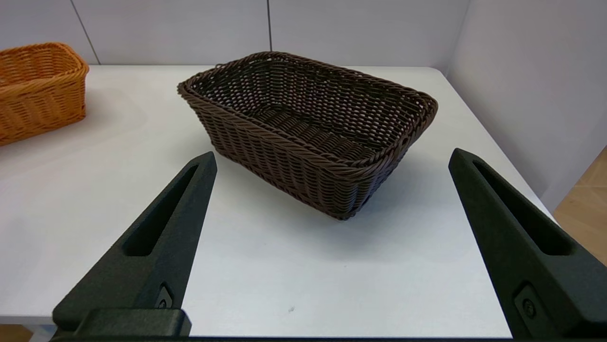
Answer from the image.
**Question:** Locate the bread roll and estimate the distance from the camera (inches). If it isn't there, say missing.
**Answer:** missing

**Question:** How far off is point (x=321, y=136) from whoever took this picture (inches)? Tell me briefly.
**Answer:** Roughly 18.2 inches.

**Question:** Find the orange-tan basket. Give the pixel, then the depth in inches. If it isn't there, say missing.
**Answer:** (x=38, y=90), 17.6 inches

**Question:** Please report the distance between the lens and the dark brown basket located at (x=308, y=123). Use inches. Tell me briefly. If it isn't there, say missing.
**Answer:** Somewhere near 19.2 inches.

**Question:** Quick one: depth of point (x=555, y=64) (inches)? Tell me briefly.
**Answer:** It's roughly 15.1 inches from the lens.

